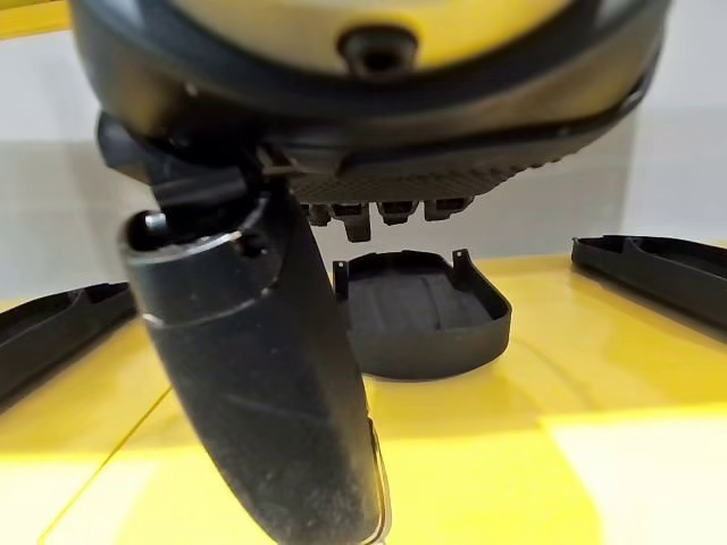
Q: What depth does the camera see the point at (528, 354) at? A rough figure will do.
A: 280 millimeters
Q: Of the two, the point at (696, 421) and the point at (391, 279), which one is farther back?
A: The point at (391, 279)
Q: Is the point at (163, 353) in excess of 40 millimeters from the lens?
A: Yes
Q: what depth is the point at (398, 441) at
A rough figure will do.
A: 211 millimeters
